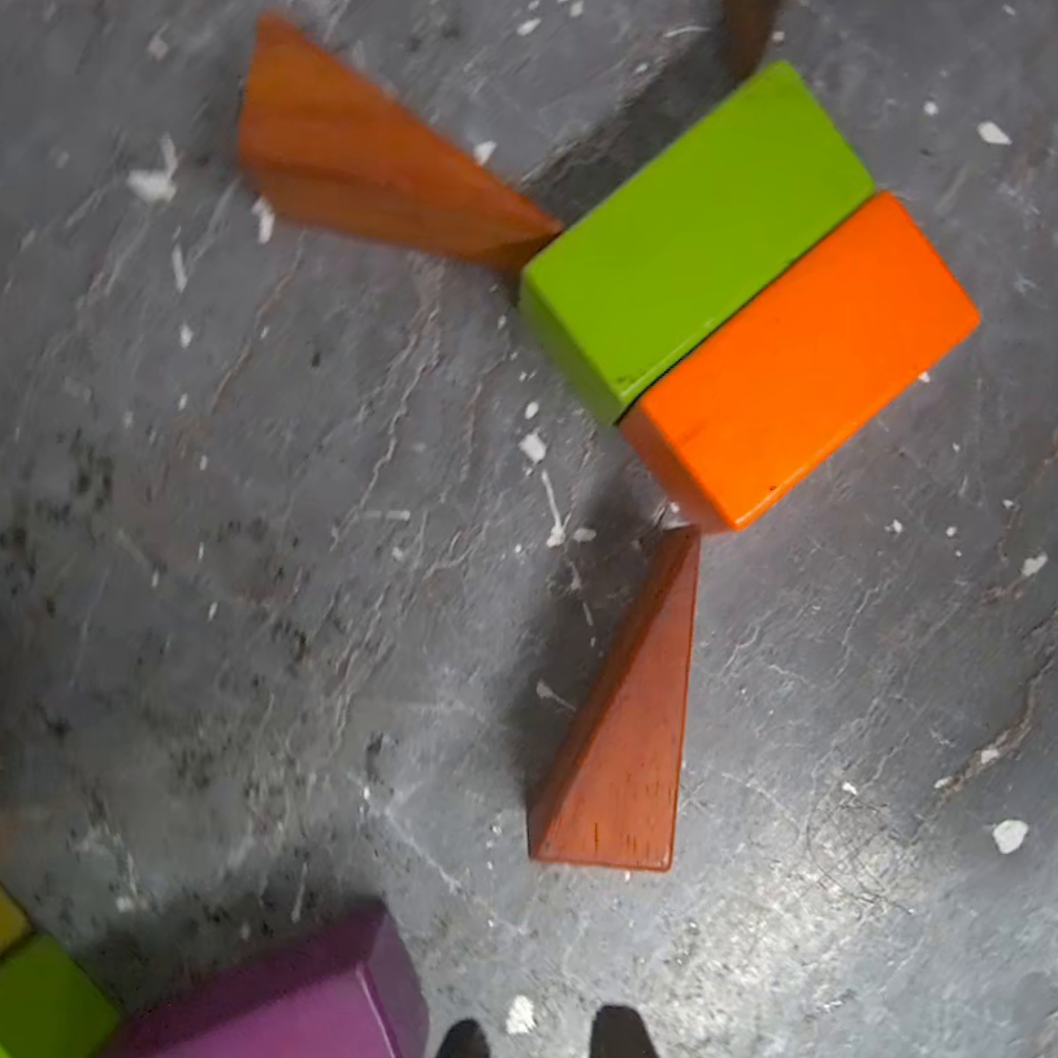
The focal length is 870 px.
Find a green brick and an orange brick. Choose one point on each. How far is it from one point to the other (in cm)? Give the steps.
Green brick: pixel (757, 183), depth ≈ 15.5 cm
Orange brick: pixel (809, 363), depth ≈ 15.6 cm
Gap in the image plane ≈ 3.1 cm
Depth gap = 15.6 − 15.5 = 0.1 cm
Total distance = √(gap in the image plane² + depth gap²) = √(3.1² + 0.1²) = 3.1 cm
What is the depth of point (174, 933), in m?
0.181
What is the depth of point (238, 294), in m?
0.180
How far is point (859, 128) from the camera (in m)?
0.185
